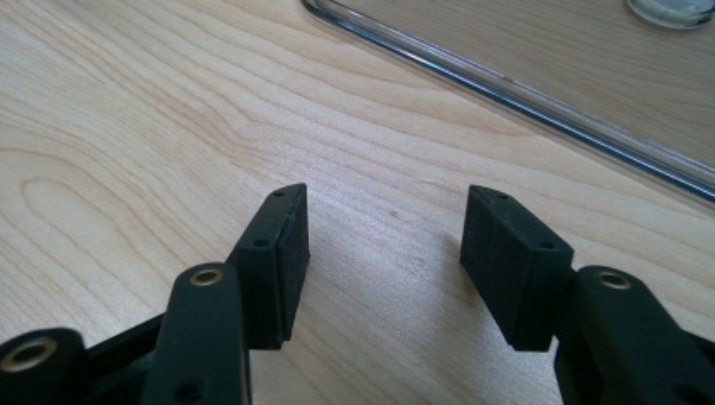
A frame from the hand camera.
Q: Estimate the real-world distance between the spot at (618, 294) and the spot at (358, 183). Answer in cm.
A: Just about 7.9cm.
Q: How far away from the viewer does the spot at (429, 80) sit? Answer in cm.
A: About 14.8cm.
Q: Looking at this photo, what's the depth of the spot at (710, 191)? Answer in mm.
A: Close to 122mm.
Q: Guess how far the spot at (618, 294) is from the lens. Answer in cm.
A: 6.0cm, roughly.
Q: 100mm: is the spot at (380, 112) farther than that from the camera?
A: yes
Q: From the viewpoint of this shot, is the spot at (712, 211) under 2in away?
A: no
